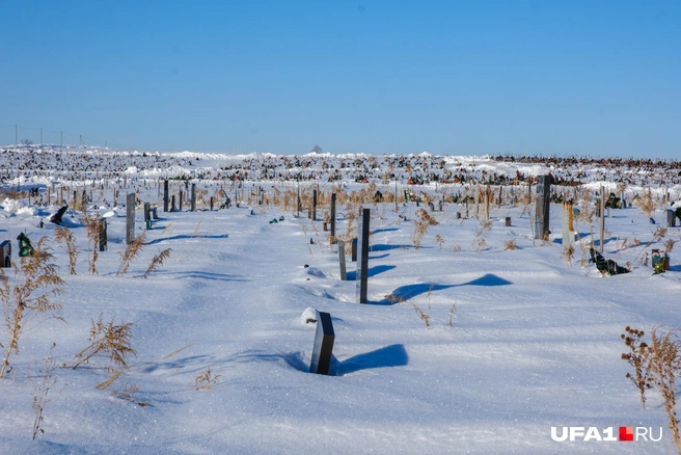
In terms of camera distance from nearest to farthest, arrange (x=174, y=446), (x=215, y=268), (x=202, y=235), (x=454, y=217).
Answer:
(x=174, y=446) → (x=215, y=268) → (x=202, y=235) → (x=454, y=217)

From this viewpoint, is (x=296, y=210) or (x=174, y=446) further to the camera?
(x=296, y=210)

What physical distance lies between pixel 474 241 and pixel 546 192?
169cm

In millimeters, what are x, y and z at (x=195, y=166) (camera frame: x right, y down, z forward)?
(-11418, -4788, 53438)

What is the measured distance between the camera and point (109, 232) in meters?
13.5

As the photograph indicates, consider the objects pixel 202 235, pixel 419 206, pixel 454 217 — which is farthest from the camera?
pixel 419 206

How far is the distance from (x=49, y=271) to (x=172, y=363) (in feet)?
6.23

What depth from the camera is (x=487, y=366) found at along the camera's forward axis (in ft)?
14.4

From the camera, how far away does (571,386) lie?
3.93 m

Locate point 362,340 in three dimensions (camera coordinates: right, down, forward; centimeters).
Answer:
(16, 82, 492)

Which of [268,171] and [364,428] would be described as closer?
[364,428]

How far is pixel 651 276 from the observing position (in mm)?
7543

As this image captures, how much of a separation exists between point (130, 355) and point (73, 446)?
5.05 feet

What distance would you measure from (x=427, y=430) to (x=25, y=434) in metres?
1.73

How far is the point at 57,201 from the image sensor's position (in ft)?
78.1

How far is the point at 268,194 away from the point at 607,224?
18642 mm

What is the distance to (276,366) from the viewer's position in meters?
4.03

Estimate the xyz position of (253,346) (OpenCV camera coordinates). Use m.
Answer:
(-0.57, 0.78, 4.46)

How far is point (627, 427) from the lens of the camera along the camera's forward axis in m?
3.08

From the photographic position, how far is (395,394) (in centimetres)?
370

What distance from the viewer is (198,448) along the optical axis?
2840 mm

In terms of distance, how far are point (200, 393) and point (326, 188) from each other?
96.1 ft

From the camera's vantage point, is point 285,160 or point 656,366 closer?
point 656,366
